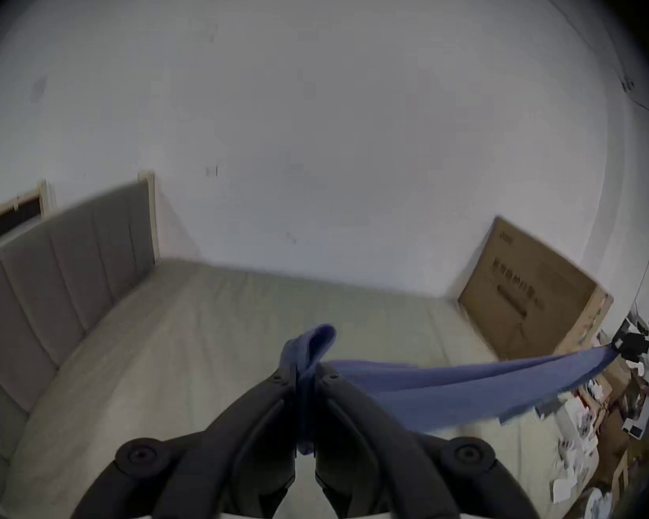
farther from viewpoint the surface at (464,225) vs the surface at (480,362) ... the surface at (464,225)
lens-to-surface at (372,98) distance ... 65.5 centimetres
the surface at (263,401) observed depth ... 7.1 centimetres
spatial distance the surface at (196,155) to the surface at (372,98) ... 65.9 centimetres
